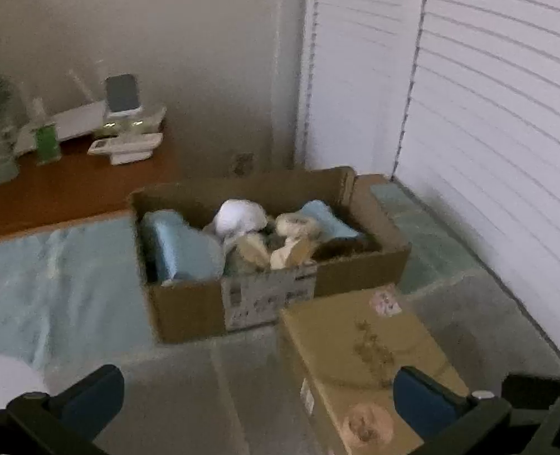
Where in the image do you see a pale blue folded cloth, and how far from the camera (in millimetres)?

180,254, 307 mm

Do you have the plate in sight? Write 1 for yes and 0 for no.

0

